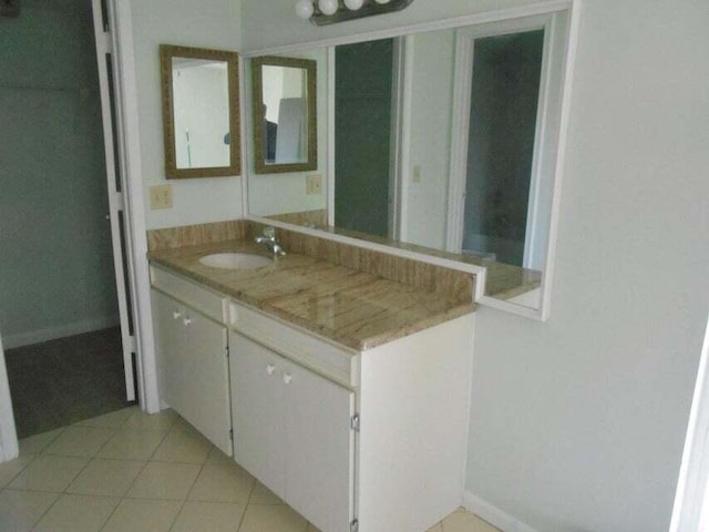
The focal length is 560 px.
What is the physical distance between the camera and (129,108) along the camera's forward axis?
2424 millimetres

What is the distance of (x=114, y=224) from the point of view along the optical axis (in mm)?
2596

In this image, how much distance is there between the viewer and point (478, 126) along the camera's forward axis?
6.05 feet

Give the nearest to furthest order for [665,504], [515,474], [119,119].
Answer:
[665,504] < [515,474] < [119,119]

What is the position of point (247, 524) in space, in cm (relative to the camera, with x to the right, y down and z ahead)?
(-39, 95, 203)

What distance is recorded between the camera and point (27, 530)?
1991mm

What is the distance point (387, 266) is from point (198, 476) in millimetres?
1176

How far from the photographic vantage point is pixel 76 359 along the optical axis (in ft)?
11.1

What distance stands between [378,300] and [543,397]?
2.02 feet

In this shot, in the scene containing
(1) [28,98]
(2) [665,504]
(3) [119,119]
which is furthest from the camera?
(1) [28,98]

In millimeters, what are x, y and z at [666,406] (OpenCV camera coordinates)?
(841, 378, 1500)

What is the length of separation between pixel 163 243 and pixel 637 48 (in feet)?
6.87

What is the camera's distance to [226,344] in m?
2.14

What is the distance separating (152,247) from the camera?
2619mm

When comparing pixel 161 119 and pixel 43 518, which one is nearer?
pixel 43 518

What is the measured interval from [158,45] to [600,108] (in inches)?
74.8

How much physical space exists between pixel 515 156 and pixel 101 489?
6.62 ft

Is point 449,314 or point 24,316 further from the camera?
point 24,316

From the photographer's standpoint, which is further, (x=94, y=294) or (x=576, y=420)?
(x=94, y=294)

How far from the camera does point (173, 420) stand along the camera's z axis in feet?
8.95

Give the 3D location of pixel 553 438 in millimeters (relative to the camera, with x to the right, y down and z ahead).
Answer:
(636, 551, 1778)

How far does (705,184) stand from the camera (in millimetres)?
1348

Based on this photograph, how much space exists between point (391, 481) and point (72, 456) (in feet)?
4.98
